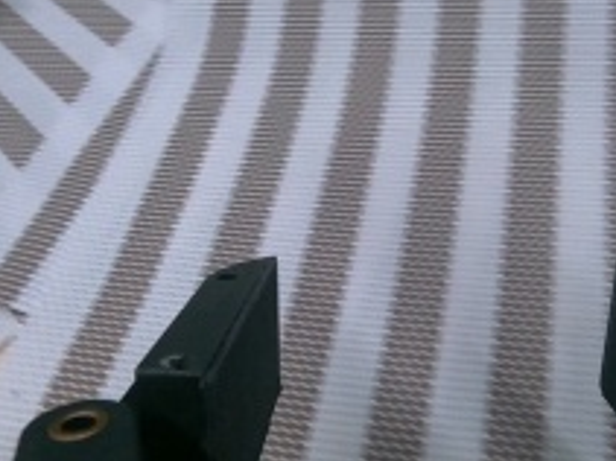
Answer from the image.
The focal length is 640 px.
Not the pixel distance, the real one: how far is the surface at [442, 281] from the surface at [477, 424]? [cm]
Measured in 3D, the distance from the surface at [442, 281] to the surface at [477, 424] is 3.3 centimeters.
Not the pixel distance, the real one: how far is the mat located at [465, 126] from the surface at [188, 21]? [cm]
Measured in 3D, the distance from the mat located at [465, 126] to the surface at [188, 21] is 9.9 centimeters.
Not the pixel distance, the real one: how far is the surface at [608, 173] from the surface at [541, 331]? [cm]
Measured in 3D, the distance from the surface at [608, 173] to the surface at [541, 331] is 4.5 centimeters.
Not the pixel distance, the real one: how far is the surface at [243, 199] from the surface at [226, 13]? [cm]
Measured in 3D, the distance from the surface at [243, 199] to the surface at [226, 13] is 7.5 centimeters.
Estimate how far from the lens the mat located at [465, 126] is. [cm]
Along the camera's viewing axis, the mat located at [465, 126] is 16.1 centimeters out.
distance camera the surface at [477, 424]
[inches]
The surface at [477, 424] is at a depth of 4.7 inches.
